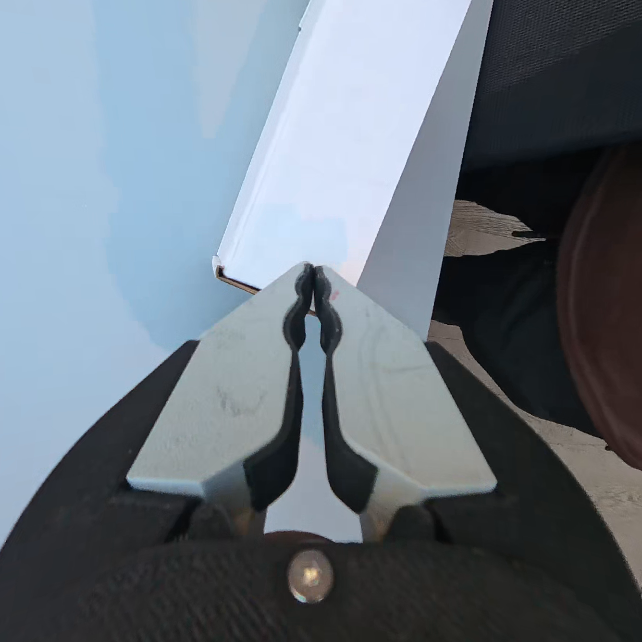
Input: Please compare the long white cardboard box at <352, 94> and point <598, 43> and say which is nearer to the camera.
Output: long white cardboard box at <352, 94>
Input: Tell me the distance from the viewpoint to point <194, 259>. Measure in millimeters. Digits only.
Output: 239
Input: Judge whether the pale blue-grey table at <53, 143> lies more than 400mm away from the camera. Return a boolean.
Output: false
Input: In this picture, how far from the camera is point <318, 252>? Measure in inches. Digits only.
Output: 6.2
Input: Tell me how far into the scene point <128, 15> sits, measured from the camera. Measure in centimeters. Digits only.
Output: 20.2
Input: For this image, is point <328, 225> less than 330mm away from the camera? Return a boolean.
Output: true
